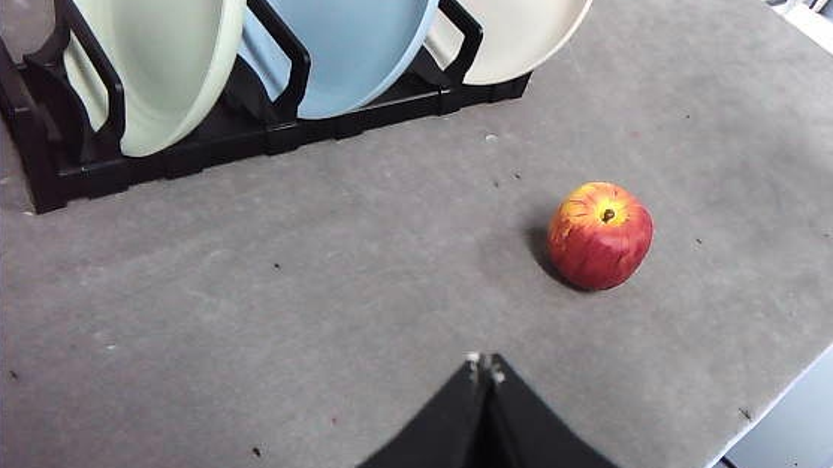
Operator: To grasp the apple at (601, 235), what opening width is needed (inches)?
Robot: Approx. 2.7 inches.
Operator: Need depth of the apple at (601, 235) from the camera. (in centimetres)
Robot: Approx. 45.8 centimetres.
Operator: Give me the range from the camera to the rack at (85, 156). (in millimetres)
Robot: Approx. 411 millimetres.
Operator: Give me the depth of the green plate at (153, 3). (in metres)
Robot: Approx. 0.428 metres.
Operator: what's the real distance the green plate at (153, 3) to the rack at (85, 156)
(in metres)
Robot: Approx. 0.104 metres.
